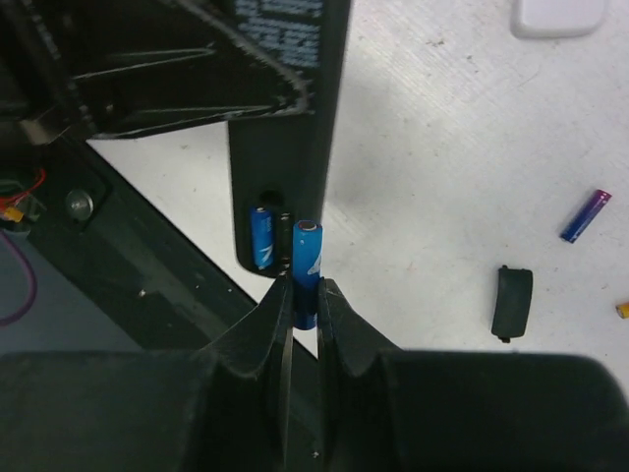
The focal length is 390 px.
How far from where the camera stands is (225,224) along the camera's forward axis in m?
0.36

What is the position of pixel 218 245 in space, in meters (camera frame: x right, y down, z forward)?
(-0.089, 0.010, 0.366)

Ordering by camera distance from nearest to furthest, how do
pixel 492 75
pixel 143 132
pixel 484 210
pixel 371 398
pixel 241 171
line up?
pixel 371 398
pixel 143 132
pixel 241 171
pixel 492 75
pixel 484 210

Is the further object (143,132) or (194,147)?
(194,147)

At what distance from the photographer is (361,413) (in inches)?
1.77

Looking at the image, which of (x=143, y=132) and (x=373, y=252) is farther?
(x=373, y=252)

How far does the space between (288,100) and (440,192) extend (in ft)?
0.66

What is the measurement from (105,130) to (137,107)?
0.01 meters

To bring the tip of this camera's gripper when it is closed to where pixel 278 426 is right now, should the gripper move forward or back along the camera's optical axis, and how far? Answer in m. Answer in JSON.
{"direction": "back", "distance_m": 0.079}

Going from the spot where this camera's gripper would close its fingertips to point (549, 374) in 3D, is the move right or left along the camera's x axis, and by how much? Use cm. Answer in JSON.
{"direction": "right", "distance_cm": 2.3}

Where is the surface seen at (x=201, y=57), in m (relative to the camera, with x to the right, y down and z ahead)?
(-0.038, -0.061, 0.133)

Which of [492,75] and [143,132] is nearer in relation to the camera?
[143,132]

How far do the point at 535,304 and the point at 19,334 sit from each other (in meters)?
0.55

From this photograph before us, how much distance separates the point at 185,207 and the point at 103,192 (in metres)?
0.08

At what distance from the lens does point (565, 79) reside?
270 millimetres

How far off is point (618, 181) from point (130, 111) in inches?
12.63

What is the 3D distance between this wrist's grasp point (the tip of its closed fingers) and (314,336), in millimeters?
232

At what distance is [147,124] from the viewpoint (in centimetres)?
14.5

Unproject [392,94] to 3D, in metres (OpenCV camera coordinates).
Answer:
(0.062, -0.108, 0.299)

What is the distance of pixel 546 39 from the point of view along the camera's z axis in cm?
26.7

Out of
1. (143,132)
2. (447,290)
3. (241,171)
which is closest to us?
(143,132)

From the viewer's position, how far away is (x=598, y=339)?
308 mm

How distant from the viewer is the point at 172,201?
1.199 ft

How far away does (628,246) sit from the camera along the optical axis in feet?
0.94

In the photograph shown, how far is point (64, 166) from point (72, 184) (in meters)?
0.02

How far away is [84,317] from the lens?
1.389 feet

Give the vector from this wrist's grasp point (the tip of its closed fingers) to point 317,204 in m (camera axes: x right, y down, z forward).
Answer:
(0.006, -0.033, 0.033)
